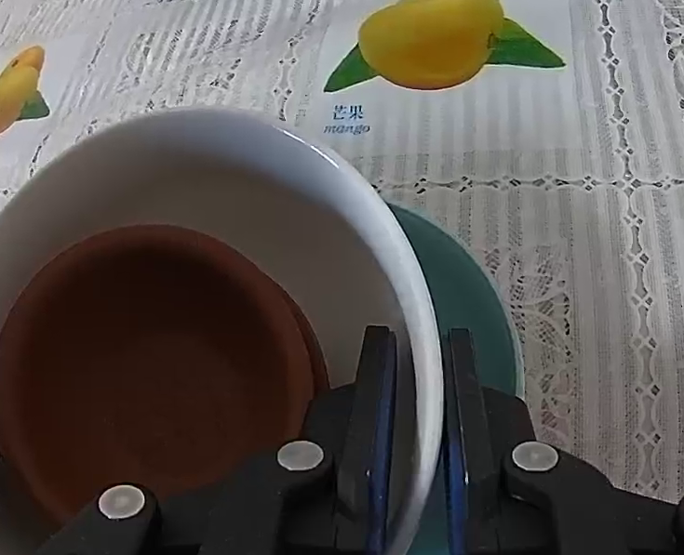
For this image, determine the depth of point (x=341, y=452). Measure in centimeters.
~8.5 centimeters
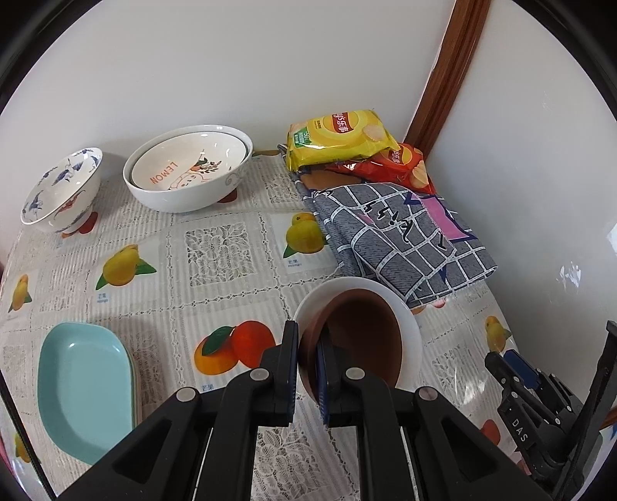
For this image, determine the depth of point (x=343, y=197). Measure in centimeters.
~30.1 centimeters
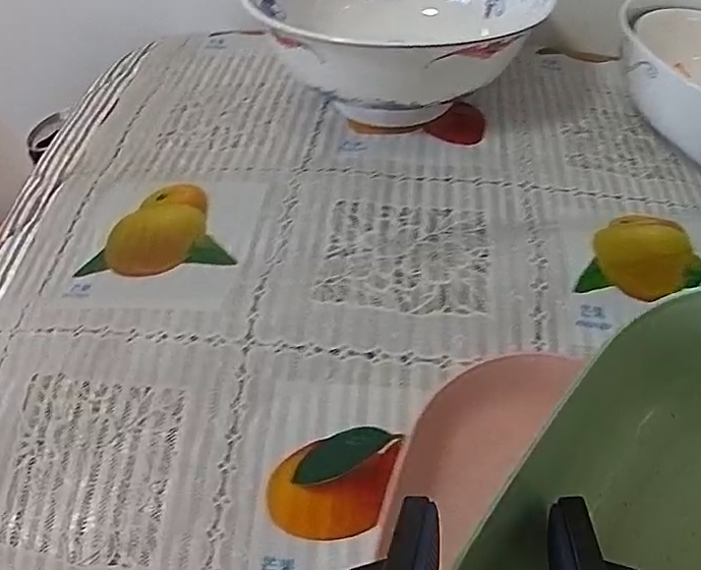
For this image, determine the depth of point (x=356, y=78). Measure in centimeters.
~30.7 centimeters
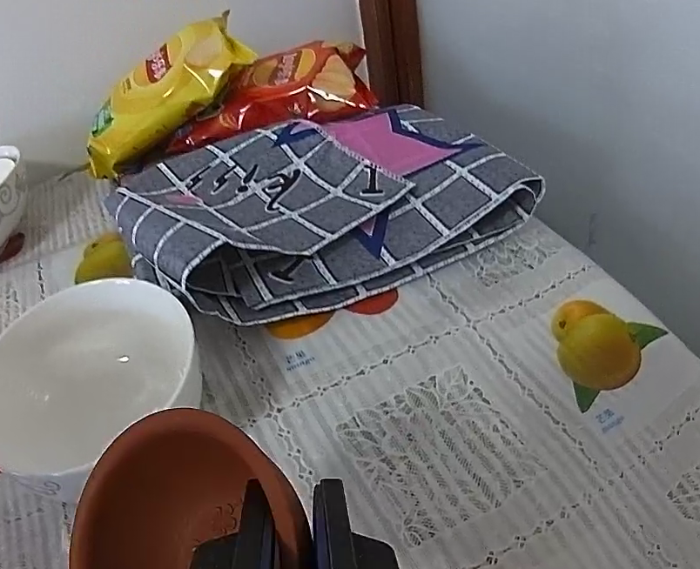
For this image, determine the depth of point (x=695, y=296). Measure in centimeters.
~39.1 centimeters
